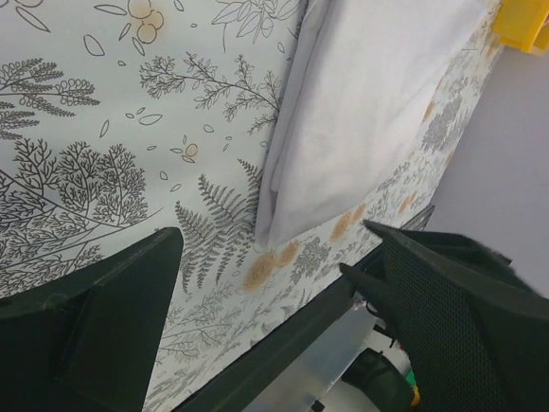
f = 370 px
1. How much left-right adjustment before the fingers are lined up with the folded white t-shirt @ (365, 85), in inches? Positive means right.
+2.3
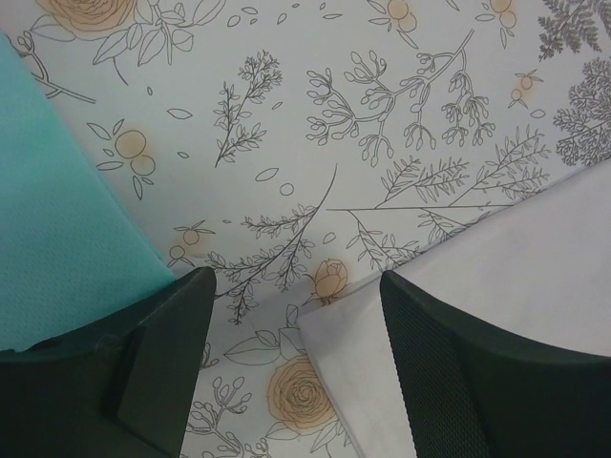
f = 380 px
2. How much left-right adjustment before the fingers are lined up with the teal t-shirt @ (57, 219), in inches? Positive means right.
-2.9
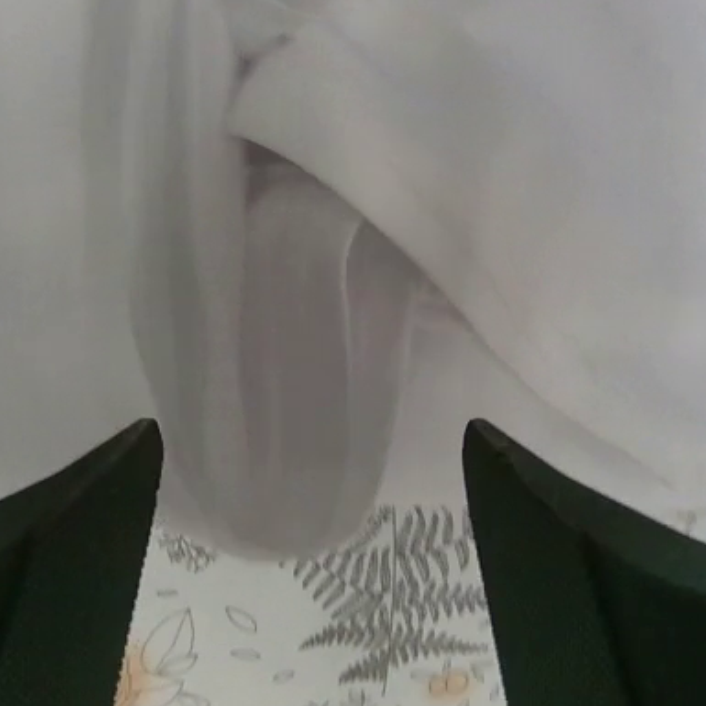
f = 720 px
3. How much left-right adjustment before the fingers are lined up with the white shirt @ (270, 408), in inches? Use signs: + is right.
-0.4
